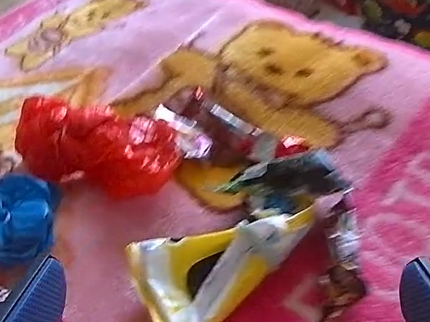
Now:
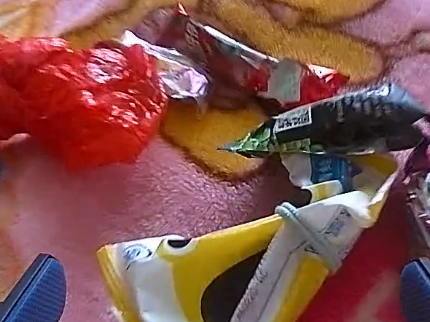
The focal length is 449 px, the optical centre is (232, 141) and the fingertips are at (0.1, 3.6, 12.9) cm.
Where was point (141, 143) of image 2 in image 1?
[160, 183]
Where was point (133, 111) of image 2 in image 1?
[157, 162]
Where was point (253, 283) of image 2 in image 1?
[217, 267]
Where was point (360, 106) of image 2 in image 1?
[296, 164]
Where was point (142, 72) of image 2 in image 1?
[165, 137]
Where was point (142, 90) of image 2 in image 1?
[164, 149]
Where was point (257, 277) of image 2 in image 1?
[219, 264]
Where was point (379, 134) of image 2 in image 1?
[305, 182]
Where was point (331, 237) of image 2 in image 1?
[270, 244]
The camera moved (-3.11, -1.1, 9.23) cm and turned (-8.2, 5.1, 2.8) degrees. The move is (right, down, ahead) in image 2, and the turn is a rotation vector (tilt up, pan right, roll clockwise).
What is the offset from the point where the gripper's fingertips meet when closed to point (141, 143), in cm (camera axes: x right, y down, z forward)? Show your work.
Match in image 1: (160, 183)
Lens distortion: small
Corrected for the turn = (160, 183) rotated by (8.2, -5.1, -2.8) degrees = (119, 123)
Disparity in x = 119 - 141 = -22 px
Pixels from centre = 119 - 232 = -113 px
Depth = (focal length × move right - pixels from centre × move ahead) / disparity = (449 × (-3.11) - (-113) × 9.23) / (-22) = (-1396.39 - (-1042.99)) / (-22) = -353.4 / (-22) = 16.1 cm
Right of the camera = (x - centre x) × depth / focal length = (141 - 232) × 16.1 / 449 = -3.3 cm
Down from the camera = (y - centre y) × depth / focal length = (143 - 141) × 16.1 / 449 = 0.1 cm
Offset = (right, down, depth) - fingertips = (-3.3, 0.1, 16.1) - (0.1, 3.6, 12.9) = (-3.4, -3.5, 3.2) cm
Between the fingers? no
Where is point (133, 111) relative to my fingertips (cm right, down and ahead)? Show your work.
Match in image 1: (157, 162)
Lens distortion: too large to triangulate
Depth ≈ 18.1 cm
Right of the camera = (x - centre x) × depth / focal length = (133 - 232) × 18.1 / 449 = -4.0 cm
Down from the camera = (y - centre y) × depth / focal length = (111 - 141) × 18.1 / 449 = -1.2 cm
Offset = (right, down, depth) - fingertips = (-4.0, -1.2, 18.1) - (0.1, 3.6, 12.9) = (-4.1, -4.8, 5.2) cm
Between the fingers? no
